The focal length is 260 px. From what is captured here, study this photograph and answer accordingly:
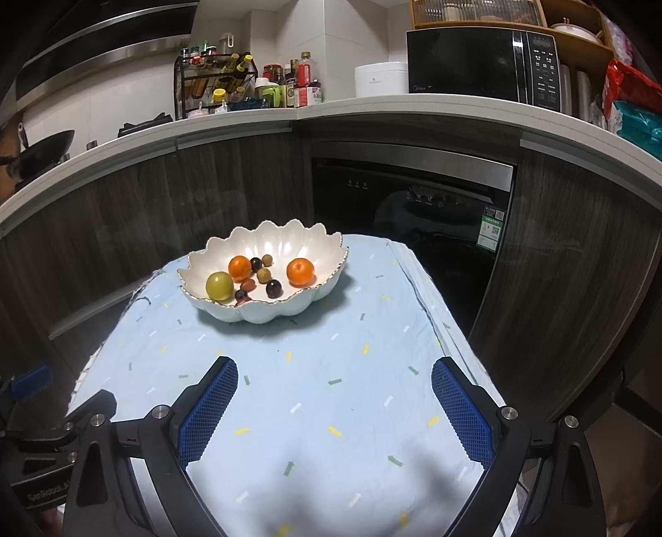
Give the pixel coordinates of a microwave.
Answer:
(484, 64)

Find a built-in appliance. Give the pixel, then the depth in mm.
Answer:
[413,198], 528 mm

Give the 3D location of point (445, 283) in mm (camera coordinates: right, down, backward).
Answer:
(259, -2, -558)

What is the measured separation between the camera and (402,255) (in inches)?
19.18

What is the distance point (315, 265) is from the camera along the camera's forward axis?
18.27 inches

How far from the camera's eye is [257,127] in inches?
23.94

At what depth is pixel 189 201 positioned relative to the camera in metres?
0.579

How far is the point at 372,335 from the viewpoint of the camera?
0.328 meters

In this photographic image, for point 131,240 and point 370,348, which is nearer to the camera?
point 370,348

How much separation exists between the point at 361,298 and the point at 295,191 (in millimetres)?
546

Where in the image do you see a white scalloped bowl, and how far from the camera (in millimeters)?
(314, 244), 482 millimeters

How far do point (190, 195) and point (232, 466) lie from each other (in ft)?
2.094

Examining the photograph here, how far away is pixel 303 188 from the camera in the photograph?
0.812 meters

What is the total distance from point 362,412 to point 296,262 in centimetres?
26.0

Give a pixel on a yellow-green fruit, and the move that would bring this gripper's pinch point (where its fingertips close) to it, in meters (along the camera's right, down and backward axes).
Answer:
(219, 285), offset (-0.182, -0.035, -0.242)

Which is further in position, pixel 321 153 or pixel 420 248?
pixel 321 153

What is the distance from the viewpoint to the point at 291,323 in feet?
1.166

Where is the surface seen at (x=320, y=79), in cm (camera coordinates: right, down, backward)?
(-5.2, -73.9, -69.2)

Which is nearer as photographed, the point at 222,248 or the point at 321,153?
the point at 222,248

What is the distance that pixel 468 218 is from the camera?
445mm

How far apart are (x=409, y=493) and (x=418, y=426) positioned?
72mm
